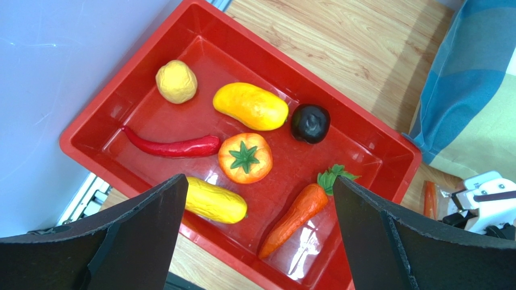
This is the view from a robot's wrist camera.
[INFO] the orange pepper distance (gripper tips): 224 millimeters
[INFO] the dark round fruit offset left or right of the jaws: 74 millimeters right
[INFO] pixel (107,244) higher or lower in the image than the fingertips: lower
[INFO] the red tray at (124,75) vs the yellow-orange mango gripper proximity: the yellow-orange mango
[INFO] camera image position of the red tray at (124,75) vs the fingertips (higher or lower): higher
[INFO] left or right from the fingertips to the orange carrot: right
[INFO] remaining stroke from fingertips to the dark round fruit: 208 millimeters
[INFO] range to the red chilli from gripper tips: 282 millimeters
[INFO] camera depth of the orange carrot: 400 millimeters
